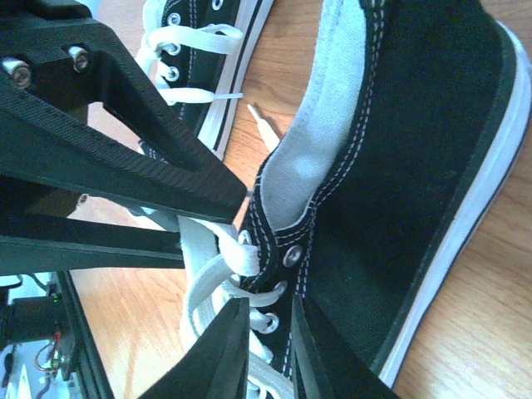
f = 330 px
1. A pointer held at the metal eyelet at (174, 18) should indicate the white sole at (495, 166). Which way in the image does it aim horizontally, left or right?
right
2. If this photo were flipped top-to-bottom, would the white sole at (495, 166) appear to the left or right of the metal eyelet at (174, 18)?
right
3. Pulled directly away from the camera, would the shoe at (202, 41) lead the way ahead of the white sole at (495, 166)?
yes
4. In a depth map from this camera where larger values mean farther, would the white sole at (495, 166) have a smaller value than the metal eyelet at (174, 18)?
yes
